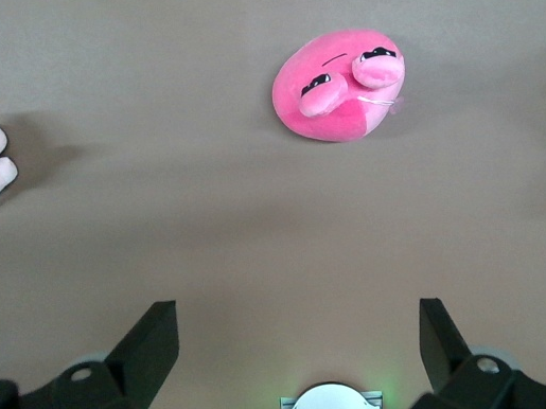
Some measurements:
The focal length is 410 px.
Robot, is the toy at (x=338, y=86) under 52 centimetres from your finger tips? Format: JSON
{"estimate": true}
